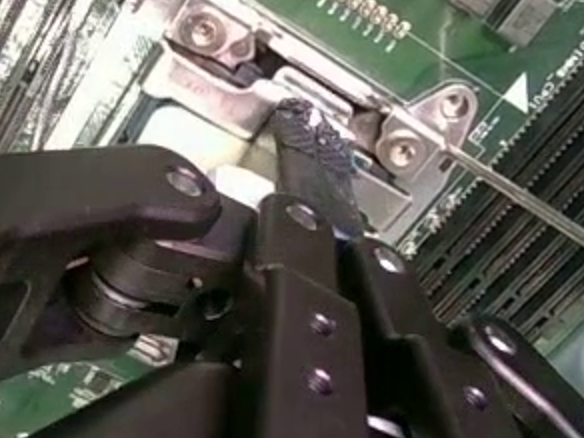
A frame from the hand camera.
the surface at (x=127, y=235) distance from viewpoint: 10 cm.
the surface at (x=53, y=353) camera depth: 10 cm.
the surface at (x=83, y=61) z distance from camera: 15 cm.
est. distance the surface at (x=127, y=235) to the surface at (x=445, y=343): 5 cm.
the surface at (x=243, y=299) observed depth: 10 cm.
